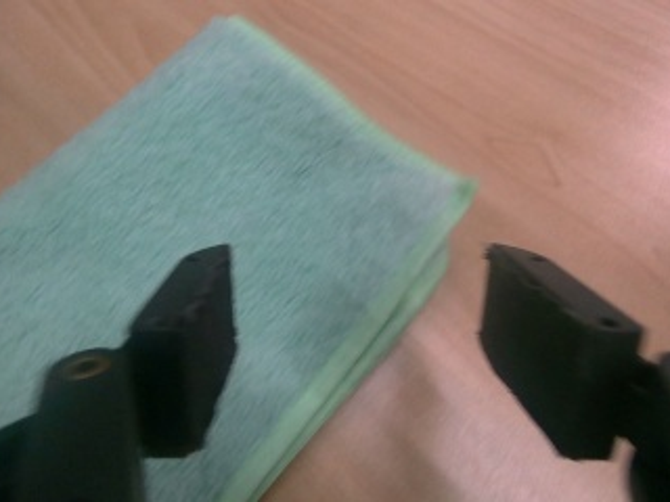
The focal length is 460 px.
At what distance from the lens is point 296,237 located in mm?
152

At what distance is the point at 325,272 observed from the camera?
0.482 ft

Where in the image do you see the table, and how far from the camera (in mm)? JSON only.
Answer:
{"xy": [612, 126], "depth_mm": 184}

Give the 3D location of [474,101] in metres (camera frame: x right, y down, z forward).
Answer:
(0.056, -0.061, 0.186)

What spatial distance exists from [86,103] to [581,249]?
0.193 m

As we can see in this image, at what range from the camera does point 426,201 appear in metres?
0.156

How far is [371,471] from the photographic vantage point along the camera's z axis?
0.126 m

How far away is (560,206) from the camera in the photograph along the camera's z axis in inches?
6.57

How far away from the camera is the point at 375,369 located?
13.8cm

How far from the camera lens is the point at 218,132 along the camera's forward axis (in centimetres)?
16.6

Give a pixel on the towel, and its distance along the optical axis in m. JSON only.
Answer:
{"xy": [222, 220], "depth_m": 0.153}

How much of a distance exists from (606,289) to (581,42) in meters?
0.118

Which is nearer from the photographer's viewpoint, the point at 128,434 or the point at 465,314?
the point at 128,434

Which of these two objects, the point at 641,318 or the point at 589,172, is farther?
the point at 589,172

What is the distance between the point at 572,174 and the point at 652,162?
0.109 ft

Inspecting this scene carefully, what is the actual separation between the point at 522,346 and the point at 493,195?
0.305 feet

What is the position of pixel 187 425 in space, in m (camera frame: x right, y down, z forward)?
(-0.023, 0.027, 0.070)

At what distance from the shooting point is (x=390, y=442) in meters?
0.130

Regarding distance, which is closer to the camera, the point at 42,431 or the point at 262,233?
the point at 42,431
